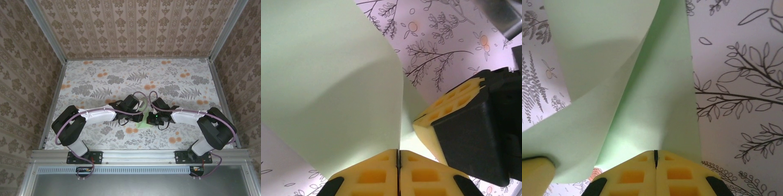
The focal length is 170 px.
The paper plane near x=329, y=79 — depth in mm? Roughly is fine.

120 mm

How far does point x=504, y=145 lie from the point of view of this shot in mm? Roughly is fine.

91 mm

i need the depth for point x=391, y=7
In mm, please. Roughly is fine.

138 mm

